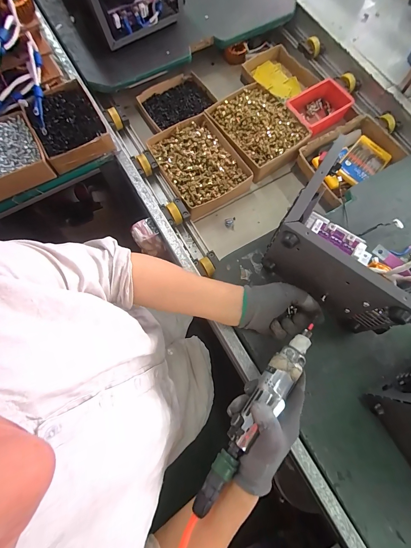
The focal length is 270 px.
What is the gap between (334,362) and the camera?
45.1 centimetres

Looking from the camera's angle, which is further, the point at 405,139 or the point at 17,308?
the point at 405,139

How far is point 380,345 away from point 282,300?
0.206m

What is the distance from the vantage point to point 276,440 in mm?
319

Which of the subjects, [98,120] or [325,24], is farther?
[325,24]

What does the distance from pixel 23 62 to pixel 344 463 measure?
917 mm

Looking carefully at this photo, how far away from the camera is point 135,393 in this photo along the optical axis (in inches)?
13.39

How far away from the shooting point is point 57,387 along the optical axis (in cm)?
24.1

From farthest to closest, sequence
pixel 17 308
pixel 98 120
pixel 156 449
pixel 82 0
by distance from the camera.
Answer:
pixel 82 0 > pixel 98 120 > pixel 156 449 > pixel 17 308

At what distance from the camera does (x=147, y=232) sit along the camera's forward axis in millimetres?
547

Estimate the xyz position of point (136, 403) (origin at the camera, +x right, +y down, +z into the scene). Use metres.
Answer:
(-0.085, 0.159, 0.336)

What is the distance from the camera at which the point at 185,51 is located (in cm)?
66.4

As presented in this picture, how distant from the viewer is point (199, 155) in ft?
2.029

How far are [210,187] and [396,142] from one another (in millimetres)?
459

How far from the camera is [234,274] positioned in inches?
19.61

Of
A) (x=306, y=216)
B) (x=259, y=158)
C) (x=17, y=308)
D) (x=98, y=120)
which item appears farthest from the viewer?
(x=259, y=158)

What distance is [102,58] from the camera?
25.58 inches

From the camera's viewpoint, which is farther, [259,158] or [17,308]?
[259,158]

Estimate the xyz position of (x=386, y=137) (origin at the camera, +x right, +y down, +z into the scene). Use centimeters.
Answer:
(42.9, -32.4, 64.8)

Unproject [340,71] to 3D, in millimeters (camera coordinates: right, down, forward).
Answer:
(347, -520, 704)

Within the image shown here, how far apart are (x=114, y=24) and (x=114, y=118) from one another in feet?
0.662

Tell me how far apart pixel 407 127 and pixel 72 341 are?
82.5cm

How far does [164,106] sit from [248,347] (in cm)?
62.0
